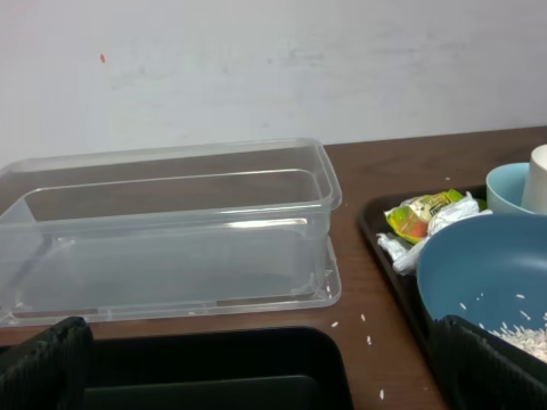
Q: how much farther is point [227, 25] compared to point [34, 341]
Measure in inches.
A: 17.4
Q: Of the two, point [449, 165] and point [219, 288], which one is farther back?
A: point [449, 165]
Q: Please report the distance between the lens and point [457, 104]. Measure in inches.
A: 23.9
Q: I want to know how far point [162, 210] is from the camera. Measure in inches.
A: 15.6
